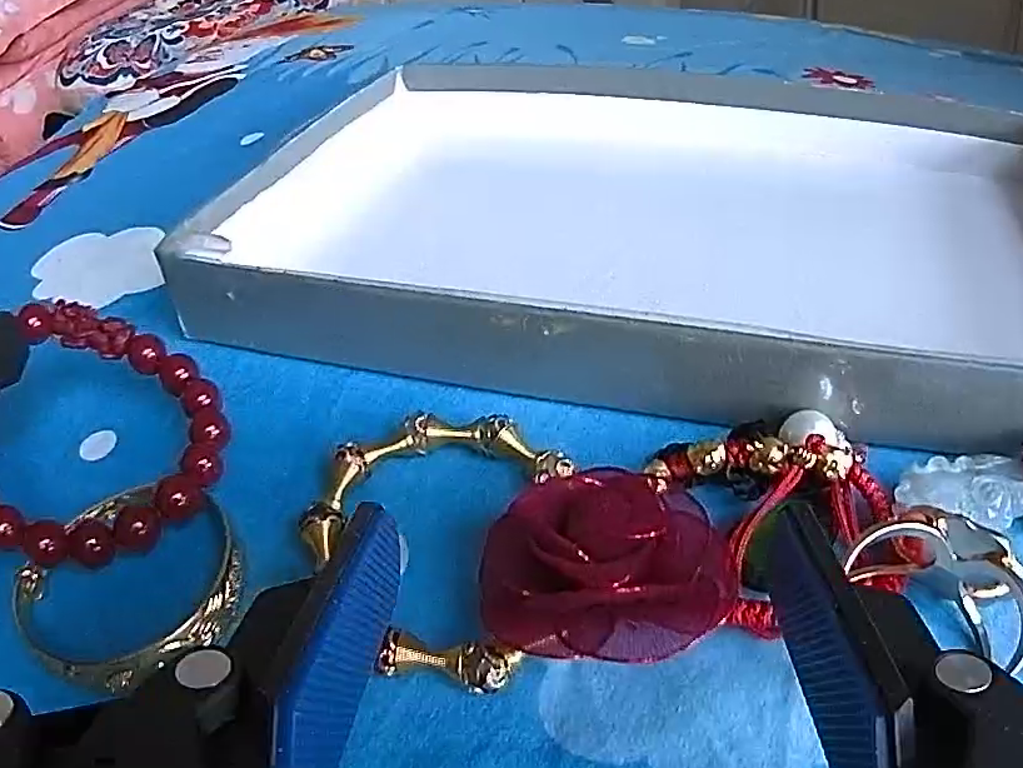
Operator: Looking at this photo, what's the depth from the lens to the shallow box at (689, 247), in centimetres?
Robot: 25.1cm.
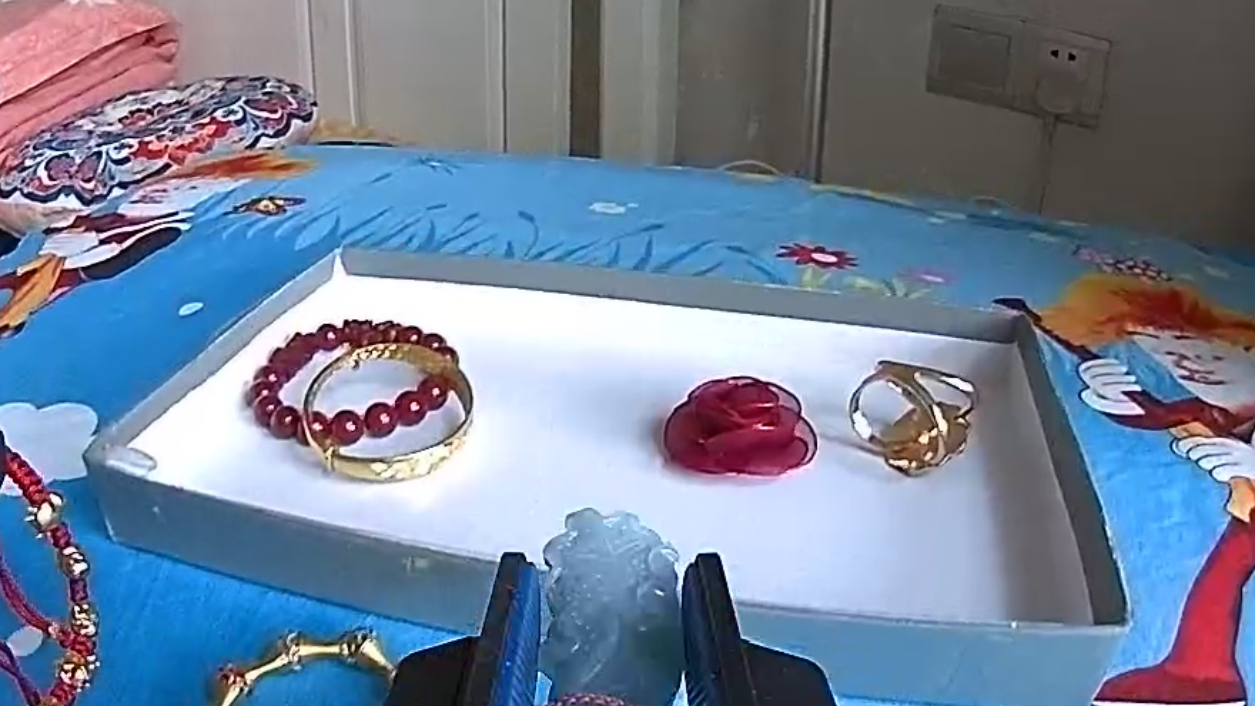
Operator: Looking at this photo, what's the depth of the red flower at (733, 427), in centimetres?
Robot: 26.8cm.
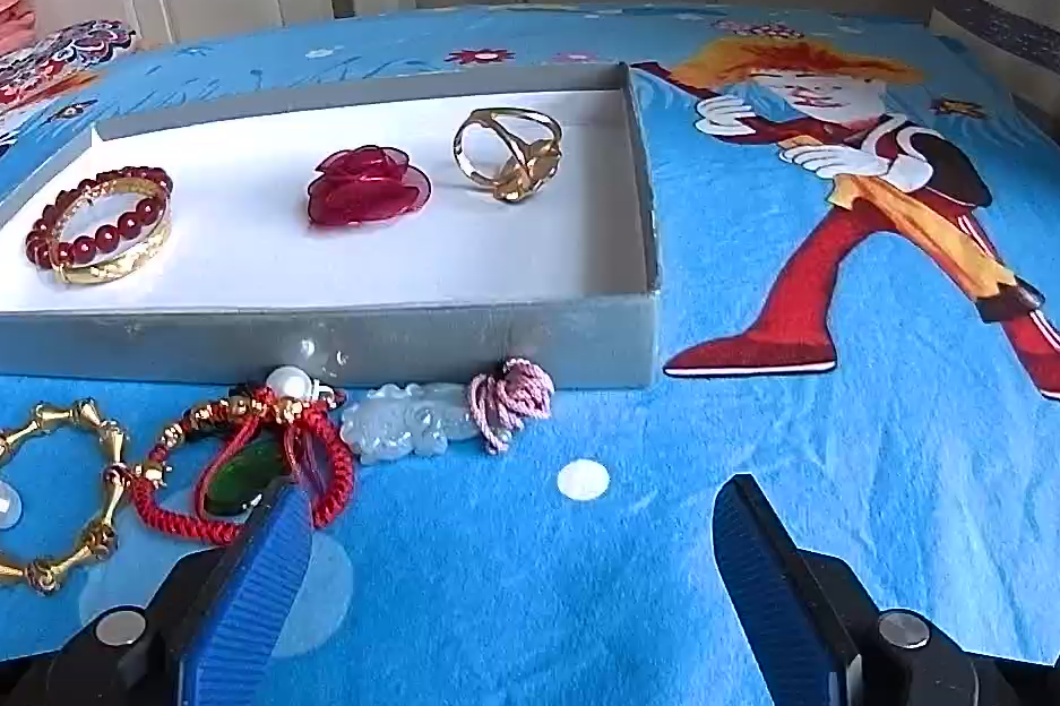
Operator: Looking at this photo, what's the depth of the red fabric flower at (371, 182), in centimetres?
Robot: 25.1cm.
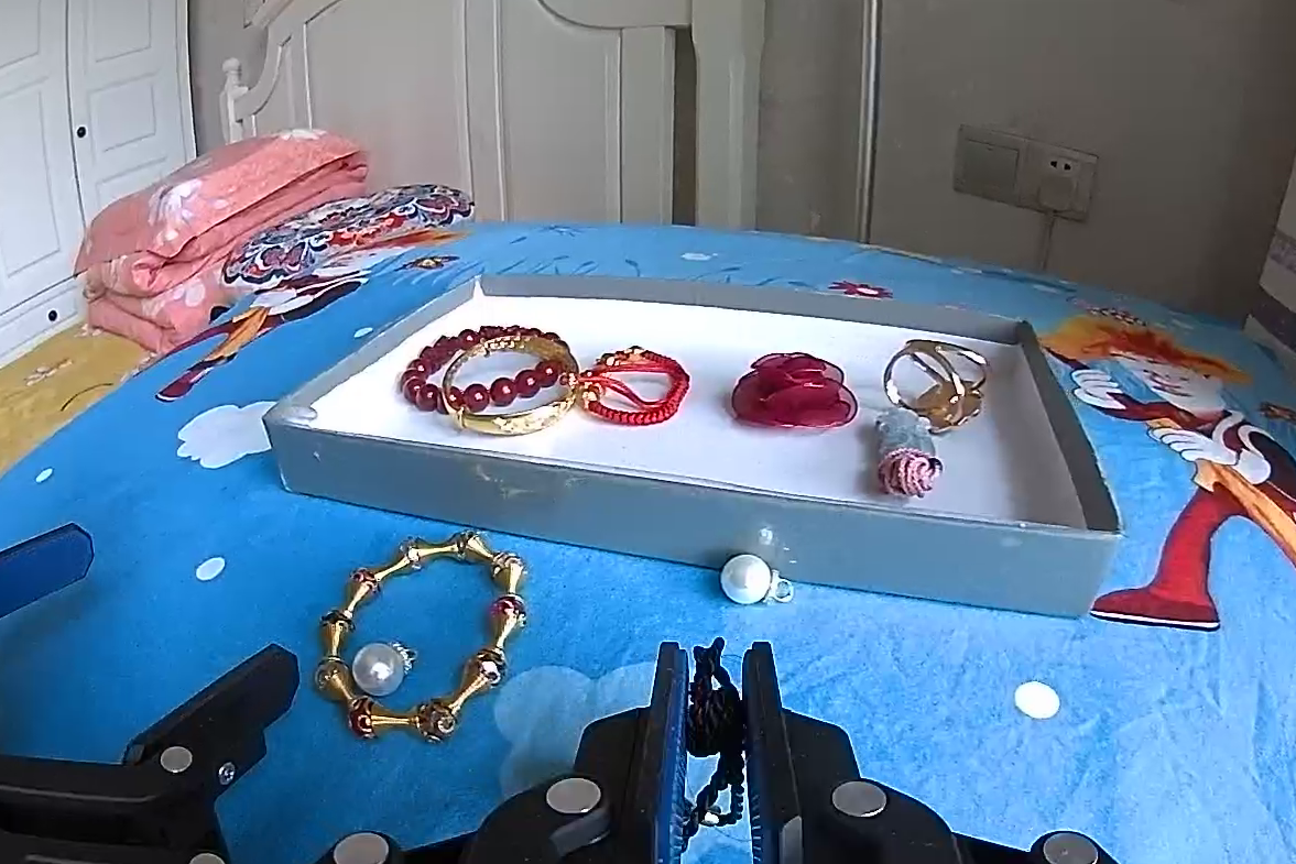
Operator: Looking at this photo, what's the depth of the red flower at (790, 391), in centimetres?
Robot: 24.9cm.
